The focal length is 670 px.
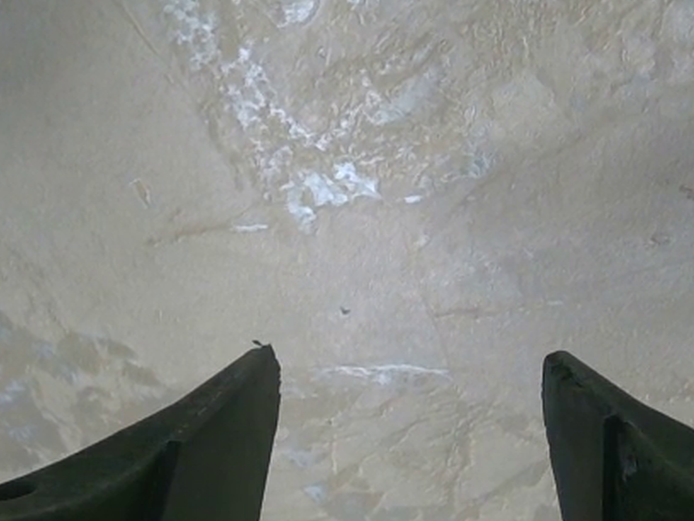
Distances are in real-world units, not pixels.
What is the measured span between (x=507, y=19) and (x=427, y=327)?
93 millimetres

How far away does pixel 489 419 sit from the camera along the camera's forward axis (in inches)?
8.51

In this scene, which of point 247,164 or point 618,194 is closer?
point 618,194

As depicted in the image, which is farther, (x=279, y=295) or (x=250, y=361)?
(x=279, y=295)

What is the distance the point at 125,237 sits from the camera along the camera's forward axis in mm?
229

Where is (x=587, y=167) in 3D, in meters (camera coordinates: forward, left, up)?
(0.168, -0.062, 0.024)

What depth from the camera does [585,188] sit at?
0.171 m

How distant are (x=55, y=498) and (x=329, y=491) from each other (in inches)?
7.54

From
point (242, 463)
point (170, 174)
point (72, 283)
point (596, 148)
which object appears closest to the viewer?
point (242, 463)

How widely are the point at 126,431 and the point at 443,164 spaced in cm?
11.0

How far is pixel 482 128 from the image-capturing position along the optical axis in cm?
17.3

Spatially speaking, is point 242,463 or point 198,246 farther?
point 198,246

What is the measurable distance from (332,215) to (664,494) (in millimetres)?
141

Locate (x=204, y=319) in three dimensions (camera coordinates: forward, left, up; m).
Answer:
(0.235, 0.048, -0.020)

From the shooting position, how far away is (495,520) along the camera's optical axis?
0.237 meters

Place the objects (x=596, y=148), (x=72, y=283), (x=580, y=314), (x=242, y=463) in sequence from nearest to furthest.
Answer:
(x=242, y=463), (x=596, y=148), (x=580, y=314), (x=72, y=283)

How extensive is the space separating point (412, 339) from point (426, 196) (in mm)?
49

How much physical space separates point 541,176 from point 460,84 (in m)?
0.032

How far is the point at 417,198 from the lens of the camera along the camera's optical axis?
188 mm

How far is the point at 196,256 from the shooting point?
22.3cm

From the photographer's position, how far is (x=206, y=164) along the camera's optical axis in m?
0.206

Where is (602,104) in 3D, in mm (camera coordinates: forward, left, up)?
(160, -63, 38)

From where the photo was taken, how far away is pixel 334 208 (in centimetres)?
19.8
